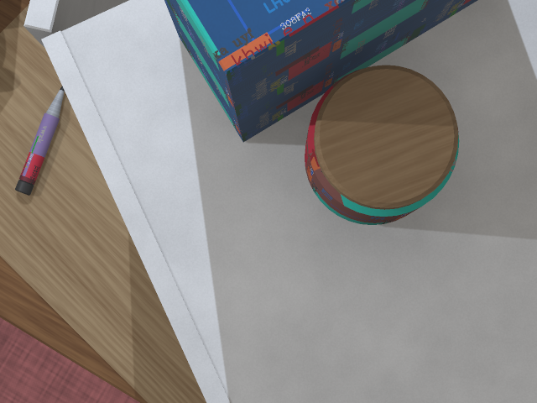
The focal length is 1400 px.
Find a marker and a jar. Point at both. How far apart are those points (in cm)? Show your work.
Marker: pixel (40, 146), depth ≈ 112.3 cm
Jar: pixel (380, 144), depth ≈ 58.3 cm
Gap across the image ≈ 23.0 cm
Depth gap = 112.3 - 58.3 = 54.0 cm
Straight-line distance = sqrt(gap across the image^2 + depth gap^2) = sqrt(23.0^2 + 54.0^2) = 58.7 cm
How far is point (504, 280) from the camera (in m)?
0.681
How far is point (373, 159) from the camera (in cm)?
58.2
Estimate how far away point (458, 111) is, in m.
0.686
